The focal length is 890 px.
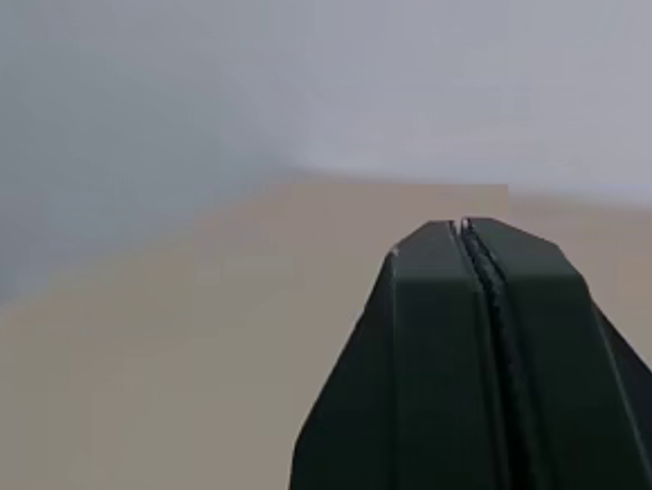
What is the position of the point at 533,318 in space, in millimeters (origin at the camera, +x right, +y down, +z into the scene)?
(17, 6, 73)

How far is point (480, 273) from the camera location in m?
0.079

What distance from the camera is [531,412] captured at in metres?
0.067

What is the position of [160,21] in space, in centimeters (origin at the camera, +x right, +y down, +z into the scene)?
(-15.7, -21.5, 84.3)

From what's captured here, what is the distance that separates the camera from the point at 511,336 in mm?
71

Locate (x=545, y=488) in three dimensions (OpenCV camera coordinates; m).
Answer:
(0.015, 0.017, 0.063)

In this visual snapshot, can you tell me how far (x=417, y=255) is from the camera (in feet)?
0.271

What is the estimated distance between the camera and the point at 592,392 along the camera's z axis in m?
0.068

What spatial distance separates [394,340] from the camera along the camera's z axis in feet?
0.233

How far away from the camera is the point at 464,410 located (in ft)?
0.218

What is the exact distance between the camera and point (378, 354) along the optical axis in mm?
73

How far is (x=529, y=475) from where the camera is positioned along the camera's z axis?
0.064 m
